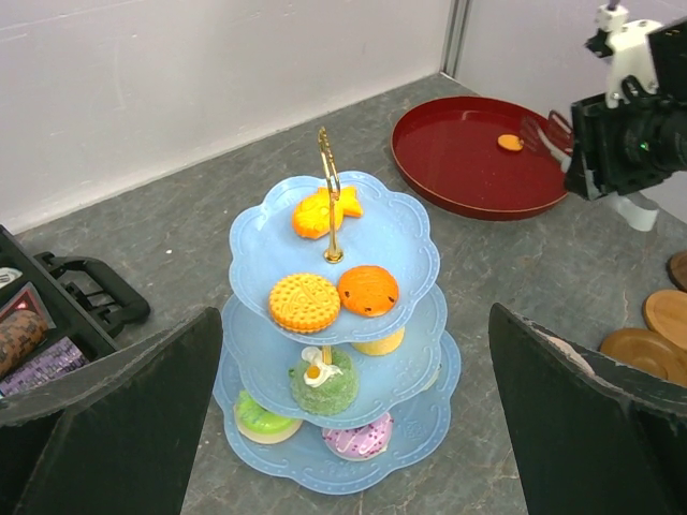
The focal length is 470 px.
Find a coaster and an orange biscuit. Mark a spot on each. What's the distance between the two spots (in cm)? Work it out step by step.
Coaster: at (638, 348), depth ≈ 53.0 cm
Orange biscuit: at (303, 294), depth ≈ 31.2 cm
Offset in the image plane ≈ 36.7 cm
Depth offset = 53.0 − 31.2 = 21.8 cm
Distance = √(offset in the image plane² + depth offset²) = √(36.7² + 21.8²) = 42.7 cm
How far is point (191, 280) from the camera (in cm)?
58.5
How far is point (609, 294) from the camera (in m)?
0.590
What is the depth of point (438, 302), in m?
0.431
